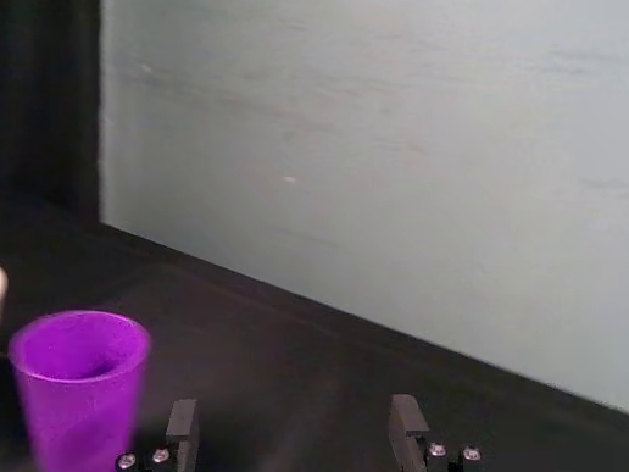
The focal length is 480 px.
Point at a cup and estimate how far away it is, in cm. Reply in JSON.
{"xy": [79, 360], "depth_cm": 28.3}
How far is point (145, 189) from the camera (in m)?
0.96
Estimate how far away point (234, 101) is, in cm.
81.6
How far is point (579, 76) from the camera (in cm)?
58.7
